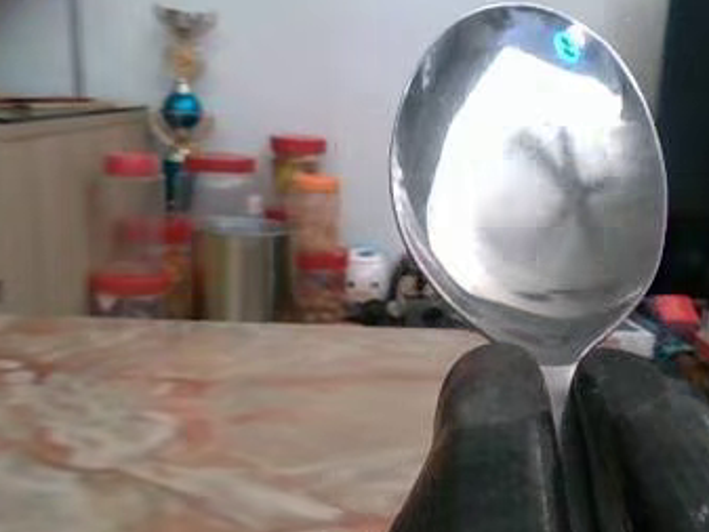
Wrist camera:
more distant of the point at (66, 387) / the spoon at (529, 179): The point at (66, 387)
